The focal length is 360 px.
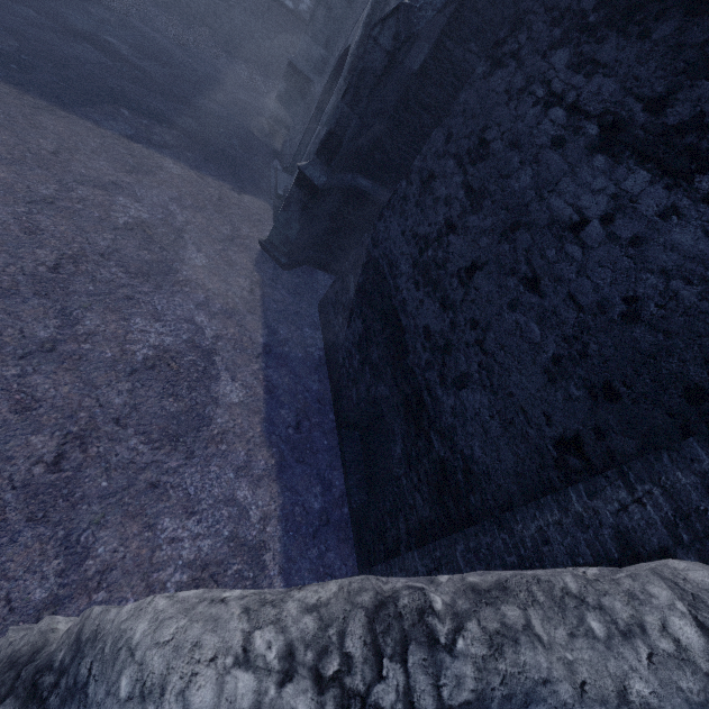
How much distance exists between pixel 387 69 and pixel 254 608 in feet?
25.4

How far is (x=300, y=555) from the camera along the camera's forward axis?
5134mm

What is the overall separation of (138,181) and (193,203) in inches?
46.4

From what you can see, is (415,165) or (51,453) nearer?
(51,453)

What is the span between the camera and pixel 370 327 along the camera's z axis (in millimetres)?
6534

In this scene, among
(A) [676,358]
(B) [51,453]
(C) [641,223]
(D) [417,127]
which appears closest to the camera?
(A) [676,358]

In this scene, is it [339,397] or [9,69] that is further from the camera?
[9,69]

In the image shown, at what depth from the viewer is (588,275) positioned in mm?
3345

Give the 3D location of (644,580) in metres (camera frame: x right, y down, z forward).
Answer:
(1.21, 0.94, 1.50)

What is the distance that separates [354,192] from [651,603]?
28.3 feet

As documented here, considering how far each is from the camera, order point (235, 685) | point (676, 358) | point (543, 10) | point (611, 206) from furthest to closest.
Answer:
point (543, 10) > point (611, 206) > point (676, 358) > point (235, 685)

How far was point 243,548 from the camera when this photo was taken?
4.79m

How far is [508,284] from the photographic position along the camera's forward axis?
4.10m

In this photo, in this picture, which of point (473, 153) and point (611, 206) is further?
point (473, 153)

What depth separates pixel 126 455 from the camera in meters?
4.73

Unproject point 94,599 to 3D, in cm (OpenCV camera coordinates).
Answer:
(-273, 258, 377)

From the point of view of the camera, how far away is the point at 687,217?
2.79m

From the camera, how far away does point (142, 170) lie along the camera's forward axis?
8.47 metres

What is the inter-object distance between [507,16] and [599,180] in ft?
18.3

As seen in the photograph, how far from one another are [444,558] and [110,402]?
4730 mm

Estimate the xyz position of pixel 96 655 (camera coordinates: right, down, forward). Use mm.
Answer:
(-1008, 1174, 1395)

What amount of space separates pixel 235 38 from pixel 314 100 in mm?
10442

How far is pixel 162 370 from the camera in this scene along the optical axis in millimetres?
5720
